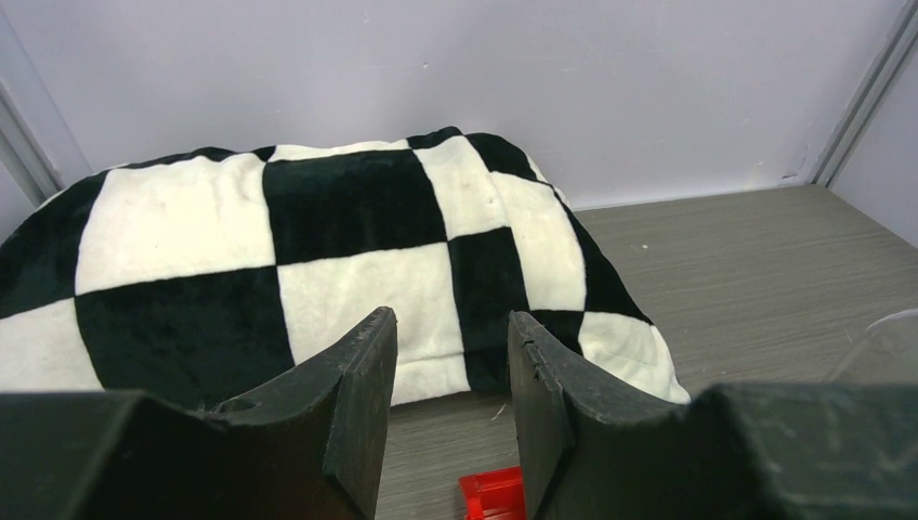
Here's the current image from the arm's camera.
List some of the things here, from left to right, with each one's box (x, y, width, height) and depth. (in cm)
black and white checkered blanket: [0, 128, 687, 279], 37.0 cm
clear plastic cup: [826, 309, 92, 75], 31.8 cm

